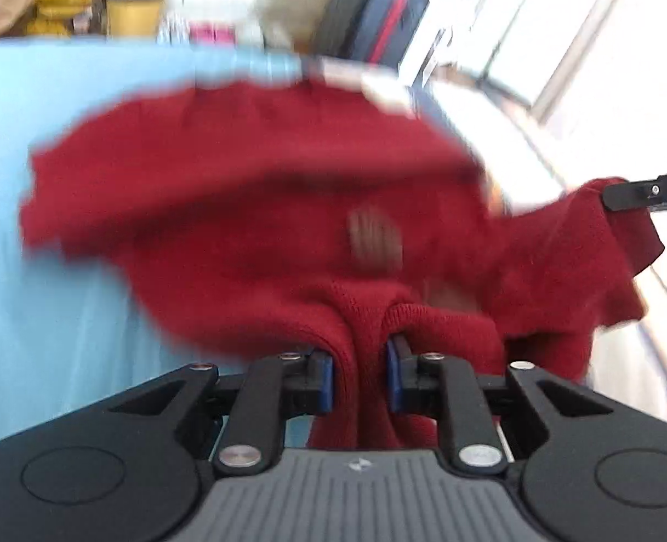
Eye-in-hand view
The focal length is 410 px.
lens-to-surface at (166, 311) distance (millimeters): 209
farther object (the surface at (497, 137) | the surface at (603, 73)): surface at (603, 73)
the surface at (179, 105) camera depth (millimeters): 322
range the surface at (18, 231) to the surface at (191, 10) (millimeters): 1715
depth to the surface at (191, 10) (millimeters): 1452
